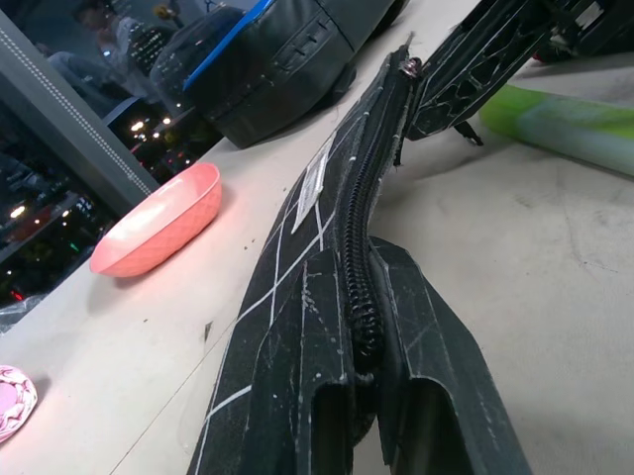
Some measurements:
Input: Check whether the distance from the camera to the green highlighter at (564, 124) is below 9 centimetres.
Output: nope
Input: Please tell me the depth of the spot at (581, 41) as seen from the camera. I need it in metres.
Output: Maybe 0.203 metres.
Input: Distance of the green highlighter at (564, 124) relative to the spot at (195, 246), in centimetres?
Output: It's about 28.4 centimetres.
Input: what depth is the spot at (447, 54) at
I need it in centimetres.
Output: The spot at (447, 54) sits about 16.4 centimetres away.
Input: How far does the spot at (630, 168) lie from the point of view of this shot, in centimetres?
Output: Maybe 14.2 centimetres.
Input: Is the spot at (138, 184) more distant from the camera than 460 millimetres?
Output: yep
